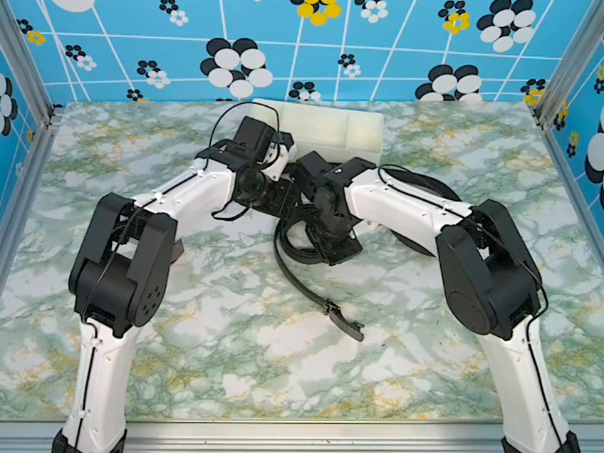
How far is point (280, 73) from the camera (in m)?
1.195
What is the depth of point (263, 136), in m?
0.844
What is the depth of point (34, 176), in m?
1.141
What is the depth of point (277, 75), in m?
1.204
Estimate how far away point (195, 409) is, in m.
0.823
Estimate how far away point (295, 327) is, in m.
0.909
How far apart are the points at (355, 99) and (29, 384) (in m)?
0.877
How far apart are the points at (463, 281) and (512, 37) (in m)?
0.745
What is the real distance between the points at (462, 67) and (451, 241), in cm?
71.4
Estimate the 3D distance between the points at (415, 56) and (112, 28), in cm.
65.7
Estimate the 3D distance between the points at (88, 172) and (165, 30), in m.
0.343
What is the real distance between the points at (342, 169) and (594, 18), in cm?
67.4
